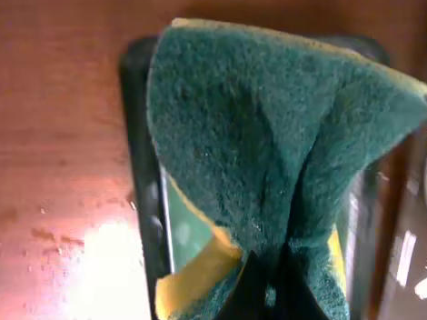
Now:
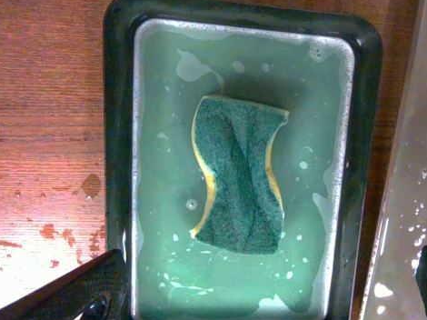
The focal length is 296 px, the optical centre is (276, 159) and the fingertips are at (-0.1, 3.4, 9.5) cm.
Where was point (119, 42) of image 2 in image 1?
[136, 83]
